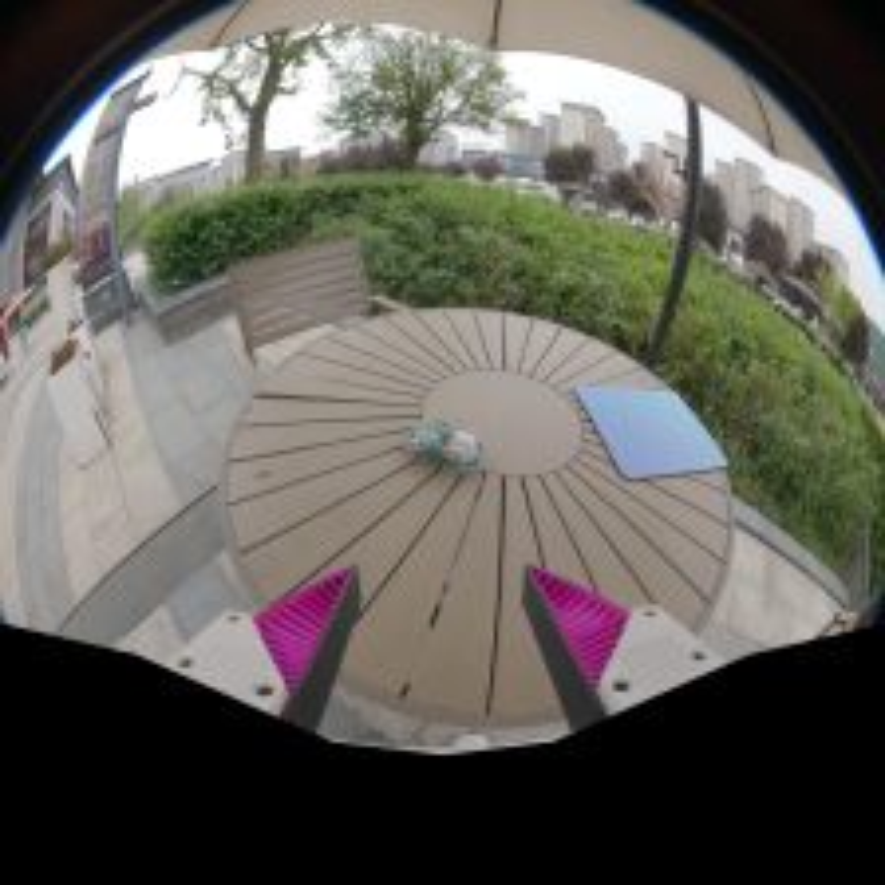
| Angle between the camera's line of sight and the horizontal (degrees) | 44 |
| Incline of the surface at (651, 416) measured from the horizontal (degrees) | 0 |
